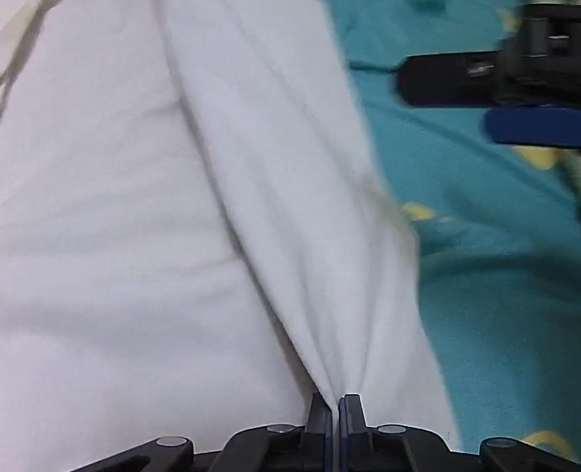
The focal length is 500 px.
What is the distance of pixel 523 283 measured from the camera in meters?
0.286

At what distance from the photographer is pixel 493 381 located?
0.243 metres

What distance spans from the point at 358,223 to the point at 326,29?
0.167 m

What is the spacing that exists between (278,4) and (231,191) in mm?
173

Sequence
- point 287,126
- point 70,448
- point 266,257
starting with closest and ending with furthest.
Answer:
point 70,448, point 266,257, point 287,126

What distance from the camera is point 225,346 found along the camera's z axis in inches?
7.69

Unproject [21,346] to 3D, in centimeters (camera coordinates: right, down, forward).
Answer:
(-11.1, 4.2, 18.1)

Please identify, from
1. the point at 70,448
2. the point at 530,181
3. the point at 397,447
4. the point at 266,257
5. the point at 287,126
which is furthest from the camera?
the point at 530,181

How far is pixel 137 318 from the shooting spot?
196 millimetres

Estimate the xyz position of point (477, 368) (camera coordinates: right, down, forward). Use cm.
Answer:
(9.7, 6.9, 24.3)

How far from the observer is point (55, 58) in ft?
0.859

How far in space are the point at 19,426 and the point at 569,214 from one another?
38.2cm

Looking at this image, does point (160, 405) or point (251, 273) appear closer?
point (160, 405)

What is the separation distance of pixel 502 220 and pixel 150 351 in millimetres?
233

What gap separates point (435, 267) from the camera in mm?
262

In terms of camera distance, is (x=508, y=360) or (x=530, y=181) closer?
(x=508, y=360)

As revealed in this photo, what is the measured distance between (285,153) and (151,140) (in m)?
0.068

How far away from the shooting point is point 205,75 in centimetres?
25.3

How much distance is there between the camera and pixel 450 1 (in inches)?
19.20

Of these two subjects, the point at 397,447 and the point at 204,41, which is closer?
the point at 397,447

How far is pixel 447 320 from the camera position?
25.2 cm

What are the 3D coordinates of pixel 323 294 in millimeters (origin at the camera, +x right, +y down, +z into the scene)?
(13, 24, 202)

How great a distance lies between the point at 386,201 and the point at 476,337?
0.288ft
